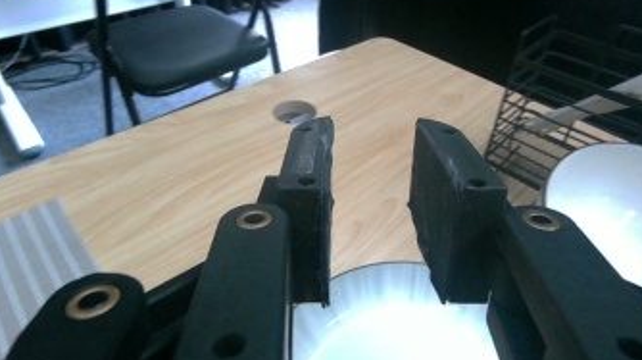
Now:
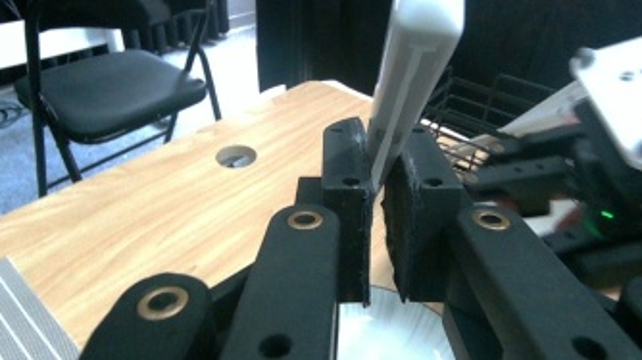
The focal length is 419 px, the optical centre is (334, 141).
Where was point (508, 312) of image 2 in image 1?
on the gripper
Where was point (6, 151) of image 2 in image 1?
[82, 101]
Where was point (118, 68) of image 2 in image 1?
[183, 22]
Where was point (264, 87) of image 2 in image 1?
[324, 47]
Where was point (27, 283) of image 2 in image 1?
[73, 228]
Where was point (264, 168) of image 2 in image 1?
hidden
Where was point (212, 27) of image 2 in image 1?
out of view
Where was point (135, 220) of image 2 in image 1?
[185, 171]
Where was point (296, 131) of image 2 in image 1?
[360, 90]
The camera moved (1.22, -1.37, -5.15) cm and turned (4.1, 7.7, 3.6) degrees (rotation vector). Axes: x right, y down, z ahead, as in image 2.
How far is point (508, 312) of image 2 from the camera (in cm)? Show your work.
Same point in image 1: it moves with the camera, so can't triangulate
Estimated depth ≈ 5.6 cm
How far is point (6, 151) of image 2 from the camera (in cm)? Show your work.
Same point in image 1: (82, 101)
Lens distortion: small
Corrected for the turn = (82, 101) rotated by (-4.1, -7.7, -3.6) degrees = (-2, 148)
Parallax in x = -2 − 6 = -8 px, too small to triangulate
Estimated depth ≈ 153.0 cm
